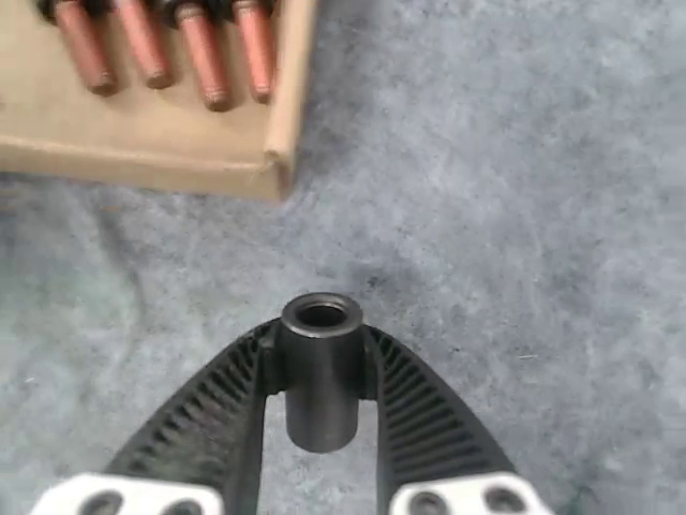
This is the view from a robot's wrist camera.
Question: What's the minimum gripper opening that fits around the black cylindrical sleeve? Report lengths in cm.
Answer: 2.2

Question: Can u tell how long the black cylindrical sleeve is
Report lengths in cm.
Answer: 4.1

